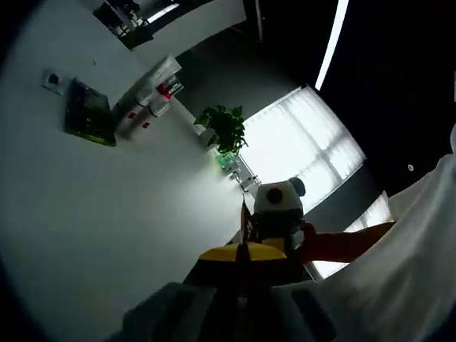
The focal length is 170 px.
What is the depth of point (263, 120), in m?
2.653
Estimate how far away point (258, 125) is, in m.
2.651
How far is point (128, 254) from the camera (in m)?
0.151
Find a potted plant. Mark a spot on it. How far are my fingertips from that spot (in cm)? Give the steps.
Where the fingertips would meet: at (236, 232), depth ≈ 12.4 cm
Potted plant: at (223, 122), depth ≈ 110.8 cm
Ahead = object depth − fingertip depth = 110.8 − 12.4 = 98.4 cm
Right of the fingertips ≈ -10.4 cm
Down from the fingertips ≈ -36.2 cm
Distance = √(ahead² + right² + down²) = √(98.4² + (-10.4)² + (-36.2)²) = 105.4 cm
